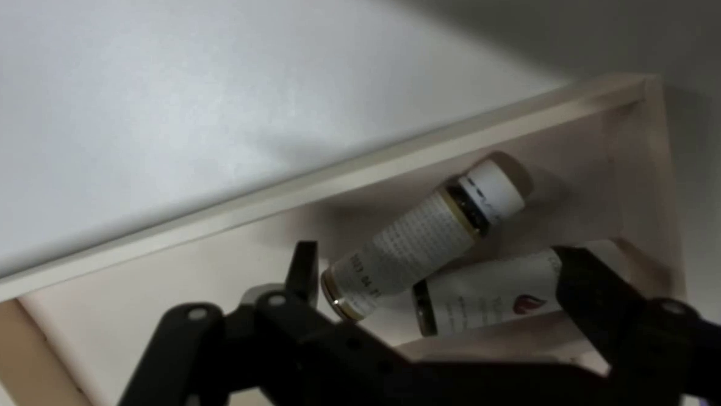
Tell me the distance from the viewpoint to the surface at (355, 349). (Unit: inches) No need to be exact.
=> Approximately 4 inches.
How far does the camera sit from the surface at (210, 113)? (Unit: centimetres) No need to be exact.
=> Approximately 17 centimetres.
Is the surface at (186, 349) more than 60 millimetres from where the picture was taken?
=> Yep.
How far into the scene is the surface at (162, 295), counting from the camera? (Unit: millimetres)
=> Approximately 187 millimetres.
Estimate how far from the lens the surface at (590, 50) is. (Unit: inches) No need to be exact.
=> Approximately 6 inches.
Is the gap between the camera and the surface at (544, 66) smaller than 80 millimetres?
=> Nope.
